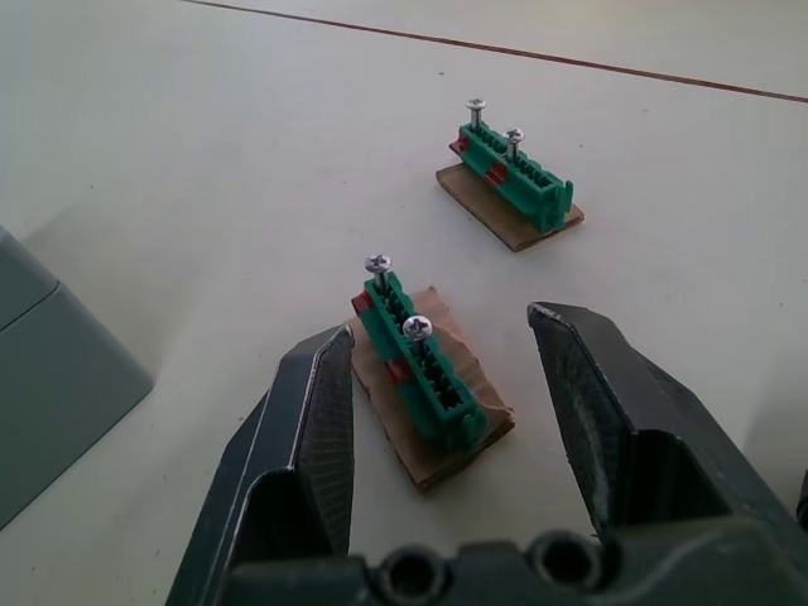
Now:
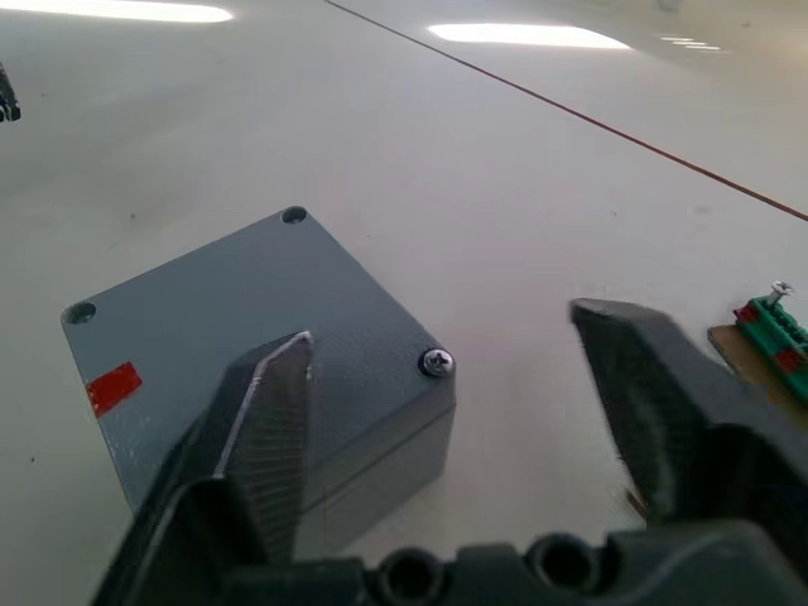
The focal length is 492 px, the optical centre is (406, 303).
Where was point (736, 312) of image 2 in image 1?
moved
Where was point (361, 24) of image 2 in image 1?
out of view
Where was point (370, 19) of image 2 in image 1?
out of view
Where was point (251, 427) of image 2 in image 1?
on the gripper
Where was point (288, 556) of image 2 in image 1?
on the gripper
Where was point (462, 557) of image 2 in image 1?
on the gripper
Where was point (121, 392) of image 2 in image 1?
out of view
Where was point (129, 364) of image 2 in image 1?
out of view
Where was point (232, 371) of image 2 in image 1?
on the gripper
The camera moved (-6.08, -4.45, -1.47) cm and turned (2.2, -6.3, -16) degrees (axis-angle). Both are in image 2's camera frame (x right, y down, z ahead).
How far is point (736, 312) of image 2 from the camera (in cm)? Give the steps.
Same point in image 1: it moved, so can't triangulate
Depth ≈ 17.7 cm
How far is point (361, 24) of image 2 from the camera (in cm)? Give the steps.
Same point in image 1: out of view, so can't triangulate
Depth ≈ 39.6 cm
